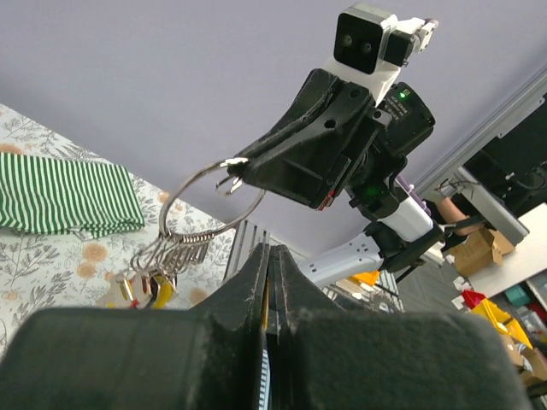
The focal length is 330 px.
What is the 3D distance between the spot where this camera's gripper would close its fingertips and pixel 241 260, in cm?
64.4

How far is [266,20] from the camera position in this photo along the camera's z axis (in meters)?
0.62

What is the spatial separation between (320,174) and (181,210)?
0.58m

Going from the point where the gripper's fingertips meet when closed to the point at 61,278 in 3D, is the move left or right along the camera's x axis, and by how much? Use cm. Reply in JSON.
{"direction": "left", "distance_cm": 33.4}

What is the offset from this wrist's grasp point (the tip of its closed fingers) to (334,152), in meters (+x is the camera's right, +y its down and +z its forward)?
(0.050, -0.063, 0.112)

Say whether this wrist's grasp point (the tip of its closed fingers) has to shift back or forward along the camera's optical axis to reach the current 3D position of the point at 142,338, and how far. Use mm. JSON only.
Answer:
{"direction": "back", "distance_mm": 118}

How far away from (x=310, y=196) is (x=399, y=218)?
27.6 cm

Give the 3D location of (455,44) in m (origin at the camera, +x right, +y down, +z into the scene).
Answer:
(0.341, -0.311, 0.620)

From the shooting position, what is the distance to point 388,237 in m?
0.57

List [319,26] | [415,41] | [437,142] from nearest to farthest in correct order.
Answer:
[415,41] < [319,26] < [437,142]

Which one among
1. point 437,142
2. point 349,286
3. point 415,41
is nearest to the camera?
point 415,41

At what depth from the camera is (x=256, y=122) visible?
74.0cm

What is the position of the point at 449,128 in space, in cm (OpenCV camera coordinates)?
(37.6, -17.5, 71.1)

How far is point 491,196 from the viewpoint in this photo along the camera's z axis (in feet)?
2.97

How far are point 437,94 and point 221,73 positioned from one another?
1.453 ft

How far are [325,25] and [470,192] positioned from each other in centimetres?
65.8

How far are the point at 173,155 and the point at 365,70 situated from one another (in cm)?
61.8

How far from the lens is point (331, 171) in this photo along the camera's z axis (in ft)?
0.87

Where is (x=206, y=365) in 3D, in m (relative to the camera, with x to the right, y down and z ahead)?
(-0.008, 0.017, 0.037)

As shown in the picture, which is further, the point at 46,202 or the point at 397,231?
the point at 46,202

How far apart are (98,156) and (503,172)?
988 mm

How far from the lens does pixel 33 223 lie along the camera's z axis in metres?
0.53

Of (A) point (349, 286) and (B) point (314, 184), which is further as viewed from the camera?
(A) point (349, 286)

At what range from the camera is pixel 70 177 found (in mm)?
649

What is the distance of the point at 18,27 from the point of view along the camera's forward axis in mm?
655

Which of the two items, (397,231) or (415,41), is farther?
(397,231)

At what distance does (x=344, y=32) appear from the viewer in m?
0.26
